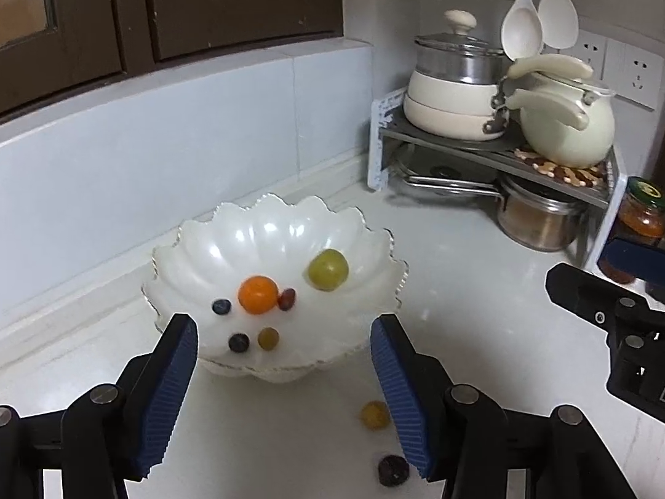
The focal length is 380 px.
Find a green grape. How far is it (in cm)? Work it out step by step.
Location: (328, 270)
Endpoints: (313, 287), (343, 256)
Span in pixels = sqrt((343 - 313)^2 + (287 - 256)^2) = 43 px
Real span: about 5.1 cm
Distance = focal length * real span / span in pixels = 380 * 5.1 / 43 = 45.1 cm
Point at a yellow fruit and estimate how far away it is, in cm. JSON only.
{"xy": [374, 415], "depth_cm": 29.7}
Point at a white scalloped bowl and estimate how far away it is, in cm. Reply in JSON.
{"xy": [350, 238], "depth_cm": 47.7}
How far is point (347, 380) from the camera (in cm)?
35.3
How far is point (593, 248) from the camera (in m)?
0.393
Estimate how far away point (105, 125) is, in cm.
36.8
